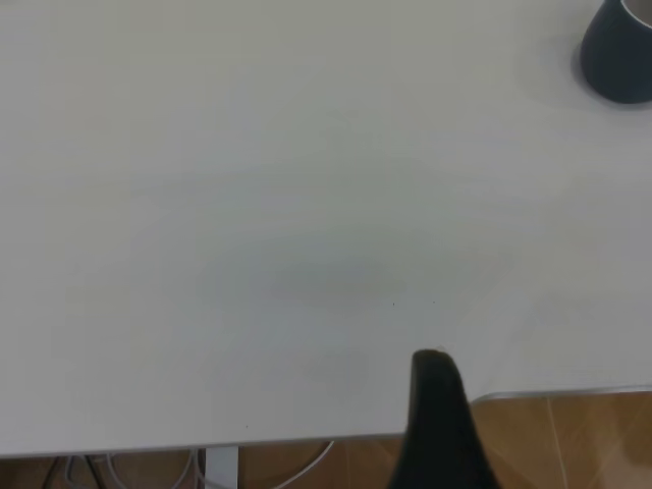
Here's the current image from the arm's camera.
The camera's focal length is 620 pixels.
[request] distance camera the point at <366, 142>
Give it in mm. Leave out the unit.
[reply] 548
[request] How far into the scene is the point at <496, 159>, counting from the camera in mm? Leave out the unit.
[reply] 539
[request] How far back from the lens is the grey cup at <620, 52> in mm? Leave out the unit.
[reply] 515
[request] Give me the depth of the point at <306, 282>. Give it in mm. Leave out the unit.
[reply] 491
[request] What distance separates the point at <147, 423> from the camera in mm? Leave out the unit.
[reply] 446
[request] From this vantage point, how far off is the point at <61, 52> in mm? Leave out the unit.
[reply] 593
